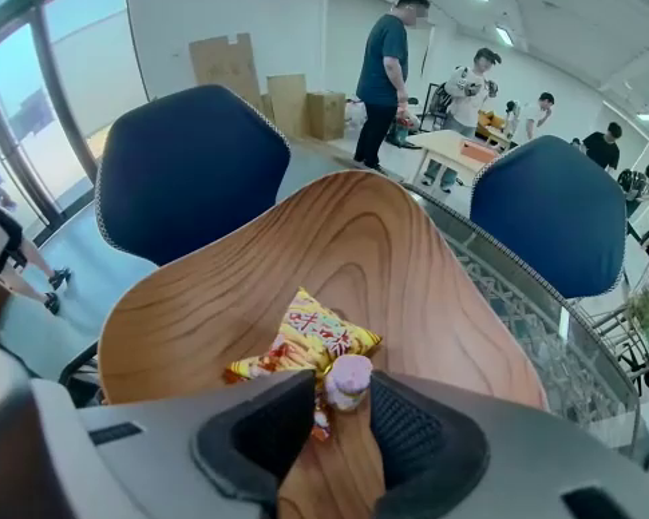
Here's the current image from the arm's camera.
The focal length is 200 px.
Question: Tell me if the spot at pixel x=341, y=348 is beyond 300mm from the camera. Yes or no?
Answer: No

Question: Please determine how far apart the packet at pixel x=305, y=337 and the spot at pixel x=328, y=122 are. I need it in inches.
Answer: 135.3in

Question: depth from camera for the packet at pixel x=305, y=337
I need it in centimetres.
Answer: 12.3cm

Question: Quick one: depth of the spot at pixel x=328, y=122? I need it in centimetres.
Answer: 280.8cm

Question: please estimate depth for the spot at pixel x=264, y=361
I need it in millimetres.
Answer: 118mm

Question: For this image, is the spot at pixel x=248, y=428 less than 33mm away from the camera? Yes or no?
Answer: No

